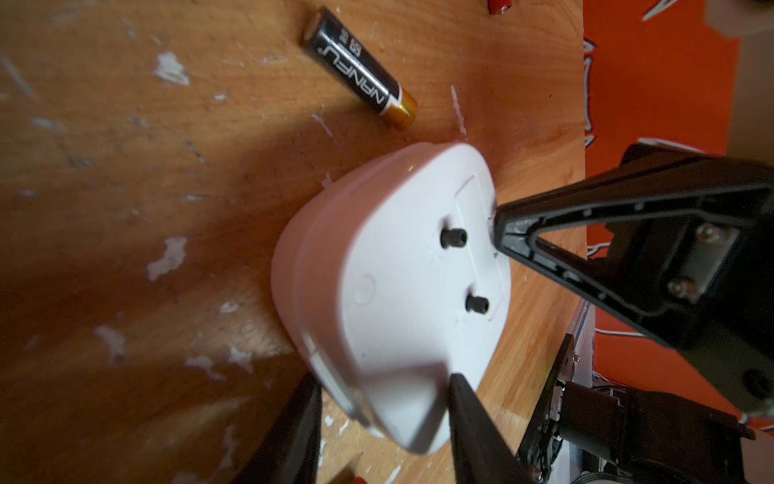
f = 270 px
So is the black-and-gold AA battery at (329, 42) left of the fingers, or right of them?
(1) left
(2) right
1
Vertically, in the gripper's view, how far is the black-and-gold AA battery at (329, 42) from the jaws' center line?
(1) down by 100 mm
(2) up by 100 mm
2
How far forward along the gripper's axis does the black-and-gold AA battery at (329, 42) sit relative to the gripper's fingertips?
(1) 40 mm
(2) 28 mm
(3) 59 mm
1
